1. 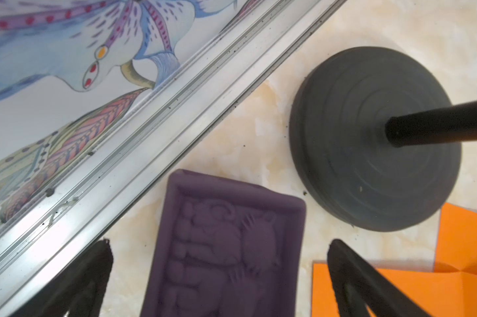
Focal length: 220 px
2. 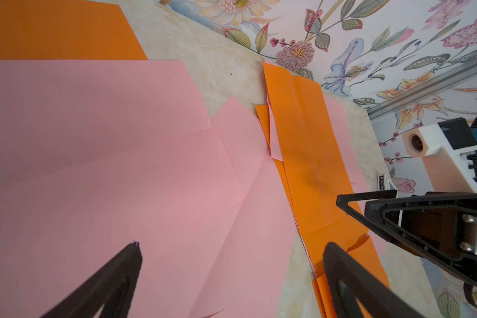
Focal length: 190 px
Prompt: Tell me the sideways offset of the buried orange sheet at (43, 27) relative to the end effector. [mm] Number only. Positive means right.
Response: -190

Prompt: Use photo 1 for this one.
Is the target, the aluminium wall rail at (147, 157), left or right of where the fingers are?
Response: left

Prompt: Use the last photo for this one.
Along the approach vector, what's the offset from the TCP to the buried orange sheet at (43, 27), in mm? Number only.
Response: 157

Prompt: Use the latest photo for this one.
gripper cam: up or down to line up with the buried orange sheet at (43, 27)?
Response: up

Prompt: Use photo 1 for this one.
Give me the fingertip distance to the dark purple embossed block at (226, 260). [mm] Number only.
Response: 19

